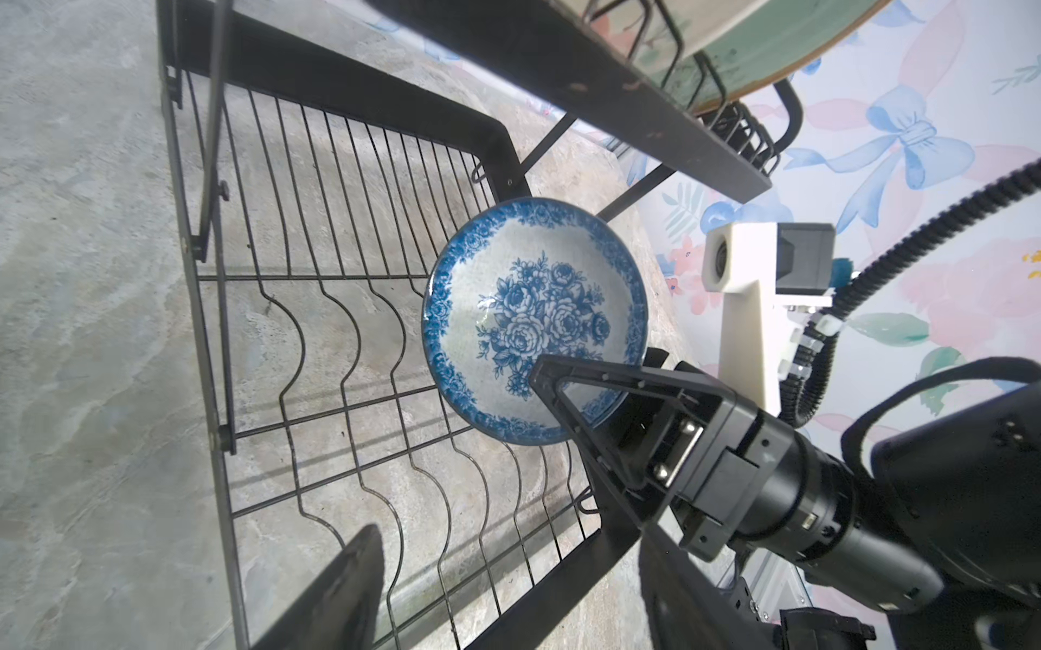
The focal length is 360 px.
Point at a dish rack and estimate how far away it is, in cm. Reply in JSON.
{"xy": [334, 170], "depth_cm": 31.9}
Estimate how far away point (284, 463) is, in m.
0.23
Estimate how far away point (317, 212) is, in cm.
29.6
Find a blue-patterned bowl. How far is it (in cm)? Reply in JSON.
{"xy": [537, 285], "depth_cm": 22.0}
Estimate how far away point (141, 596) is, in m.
0.17
